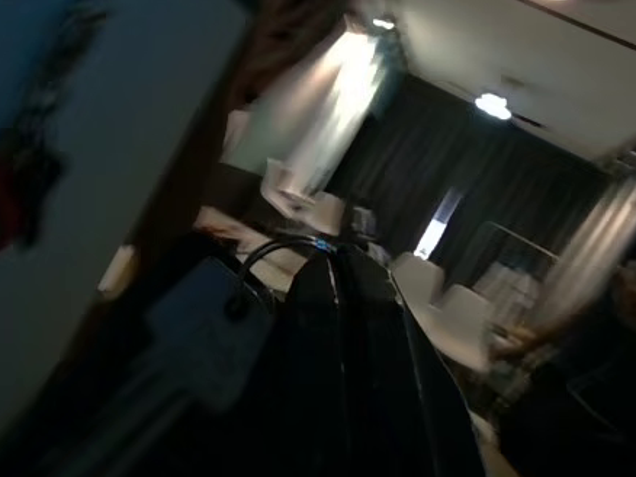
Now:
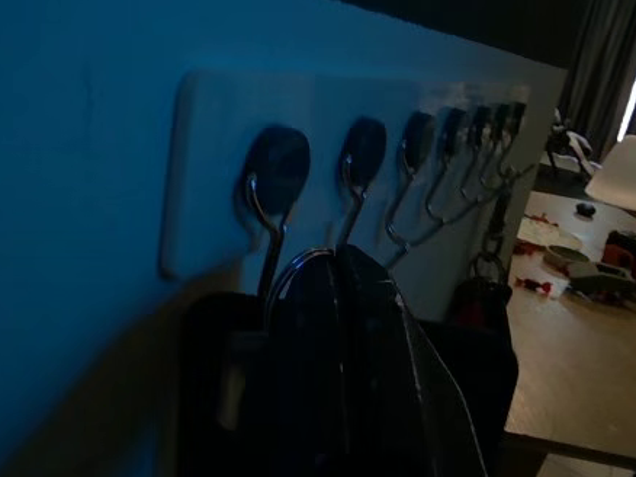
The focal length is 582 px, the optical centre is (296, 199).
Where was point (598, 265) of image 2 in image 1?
hidden
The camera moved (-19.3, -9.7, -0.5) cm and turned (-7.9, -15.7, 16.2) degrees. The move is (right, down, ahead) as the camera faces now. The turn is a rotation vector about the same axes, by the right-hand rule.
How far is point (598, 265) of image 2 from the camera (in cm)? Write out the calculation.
In image 1: hidden, so can't triangulate
Estimated depth ≈ 90.4 cm
